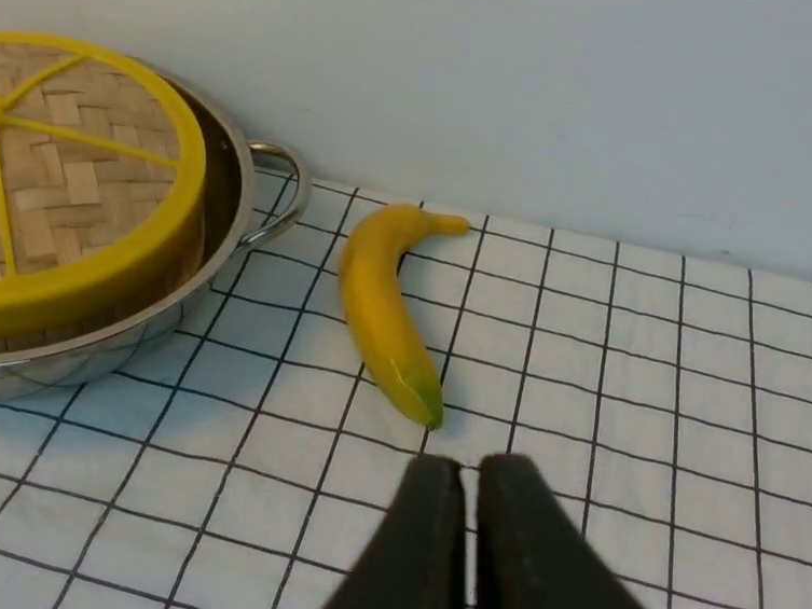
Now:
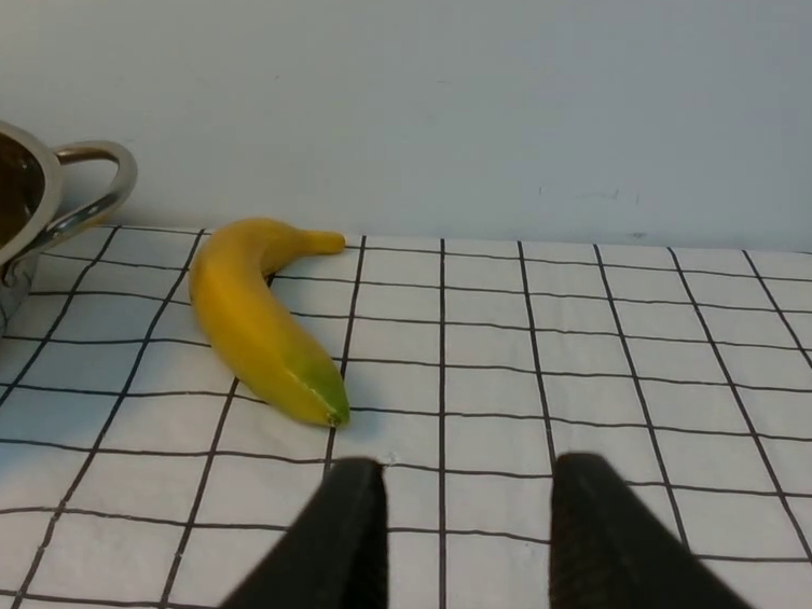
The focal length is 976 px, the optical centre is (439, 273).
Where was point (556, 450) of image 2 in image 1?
[593, 474]
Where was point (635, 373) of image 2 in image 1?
[678, 409]
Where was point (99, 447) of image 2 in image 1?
[261, 409]
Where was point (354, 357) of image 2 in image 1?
[456, 352]
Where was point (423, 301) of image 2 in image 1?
[522, 300]
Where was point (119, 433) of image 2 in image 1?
[275, 398]
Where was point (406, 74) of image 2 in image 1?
[547, 100]
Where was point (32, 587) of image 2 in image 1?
[209, 526]
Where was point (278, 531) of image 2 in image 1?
[380, 511]
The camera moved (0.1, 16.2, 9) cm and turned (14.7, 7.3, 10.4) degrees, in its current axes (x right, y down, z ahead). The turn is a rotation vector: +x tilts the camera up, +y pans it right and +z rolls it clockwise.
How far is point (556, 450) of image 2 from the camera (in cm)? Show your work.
Same point in image 1: (593, 474)
Lens distortion: small
With the camera's turn undone = (593, 474) rotated by (-14.7, -7.3, -10.4) degrees = (535, 726)
Parallax in y = 726 - 450 = 276 px
Pixels from centre = 726 - 273 = 453 px
Depth = (focal length * move down - pixels from centre * move ahead) / parallax = (976 * 16.2 - 453 * 9) / 276 = (15811.2 - 4077) / 276 = 11734.2 / 276 = 42.5 cm
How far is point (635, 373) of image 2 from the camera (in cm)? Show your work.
Same point in image 1: (678, 409)
Lens distortion: small
With the camera's turn undone = (678, 409) rotated by (-14.7, -7.3, -10.4) degrees = (605, 634)
Parallax in y = 634 - 373 = 261 px
Pixels from centre = 634 - 273 = 361 px
Depth = (focal length * move down - pixels from centre * move ahead) / parallax = (976 * 16.2 - 361 * 9) / 261 = (15811.2 - 3249) / 261 = 12562.2 / 261 = 48.1 cm
